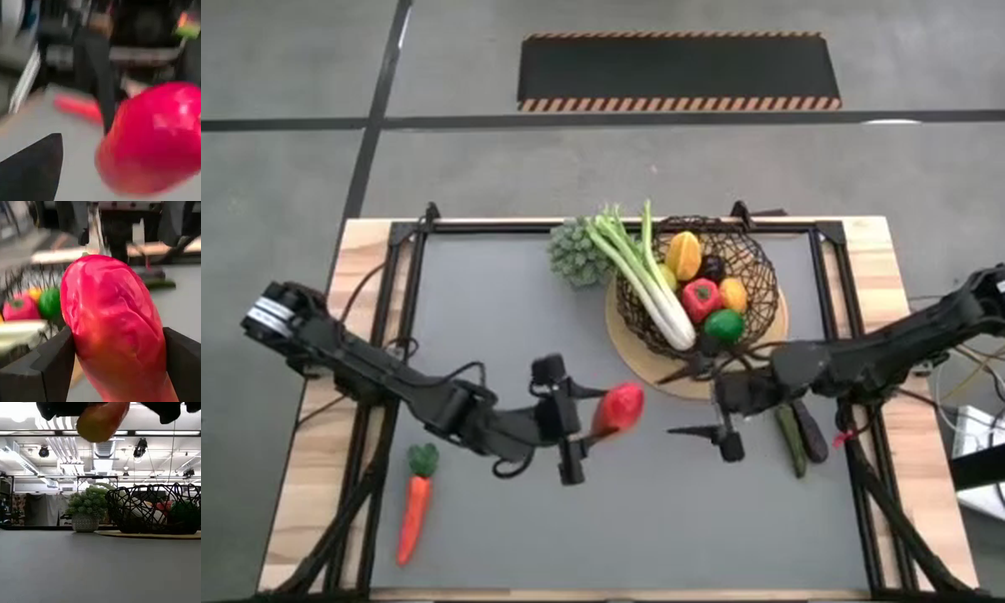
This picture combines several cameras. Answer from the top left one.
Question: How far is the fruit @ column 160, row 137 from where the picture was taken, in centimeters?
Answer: Around 12.5 centimeters

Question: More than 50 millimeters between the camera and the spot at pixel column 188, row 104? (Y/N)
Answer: Y

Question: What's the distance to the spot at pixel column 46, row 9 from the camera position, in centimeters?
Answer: Around 59.0 centimeters

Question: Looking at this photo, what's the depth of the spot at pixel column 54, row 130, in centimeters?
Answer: Around 52.7 centimeters

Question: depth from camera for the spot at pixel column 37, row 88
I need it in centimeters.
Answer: Around 66.3 centimeters

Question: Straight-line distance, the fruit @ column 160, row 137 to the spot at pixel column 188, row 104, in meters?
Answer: Around 0.021 meters

